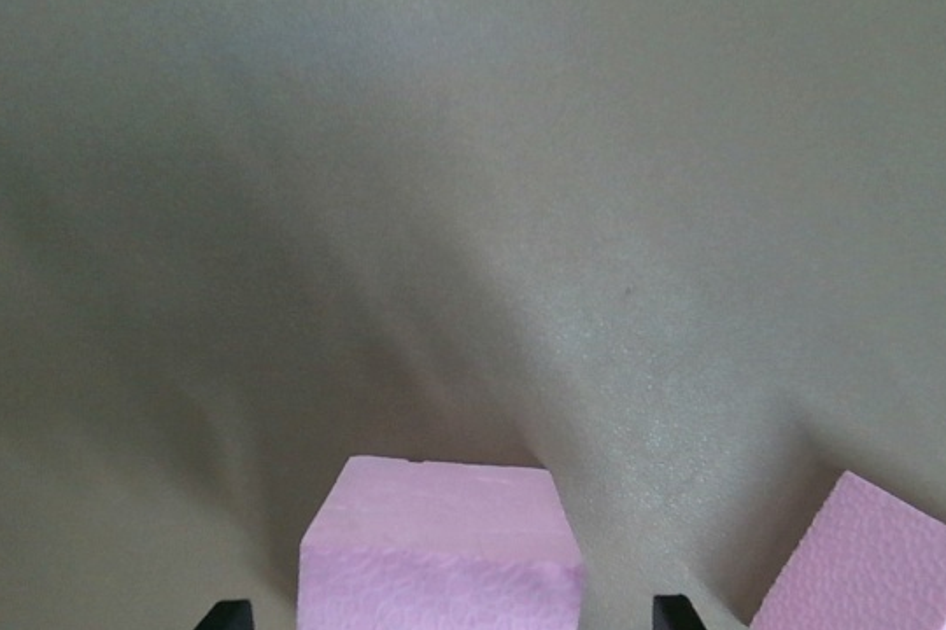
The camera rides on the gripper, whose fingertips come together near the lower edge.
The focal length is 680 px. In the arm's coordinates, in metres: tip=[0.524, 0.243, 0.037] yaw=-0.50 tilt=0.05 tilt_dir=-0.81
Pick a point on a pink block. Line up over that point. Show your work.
Pink block: at (438, 594)
Spot straight below the gripper: (455, 606)
Gap right in the image ~ -0.003 m
Gap up in the image ~ 0.013 m
Image right, in the arm's axes = (cos(yaw), sin(yaw)) = (cos(-0.50), sin(-0.50)) = (0.878, -0.479)
Image up, in the arm's axes = (-sin(yaw), cos(yaw)) = (0.479, 0.878)
Move = gap right * image right + gap up * image up = -0.003 * (0.878, -0.479) + 0.013 * (0.479, 0.878) = (0.004, 0.013) m
New position = tip + move = (0.524, 0.243) + (0.004, 0.013) = (0.528, 0.256) m
Length of the move = sqrt(0.004**2 + 0.013**2) = 0.014 m
Lined up before moving (within 0.02 m)? 0.014 < 0.02, so yes
